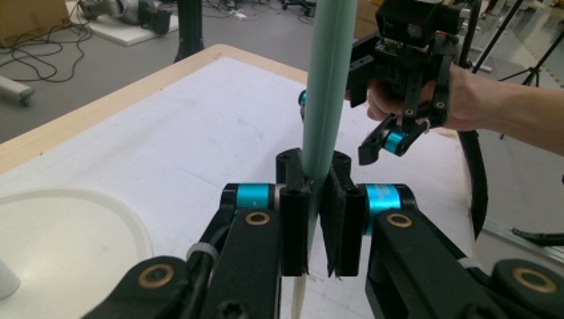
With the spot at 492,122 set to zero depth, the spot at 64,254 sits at -1.5 inches.
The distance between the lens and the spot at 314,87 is 3.1 inches.
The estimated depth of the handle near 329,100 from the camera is 3.1 inches.
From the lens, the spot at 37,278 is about 9.0 inches away.
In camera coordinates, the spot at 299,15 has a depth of 127.9 inches.
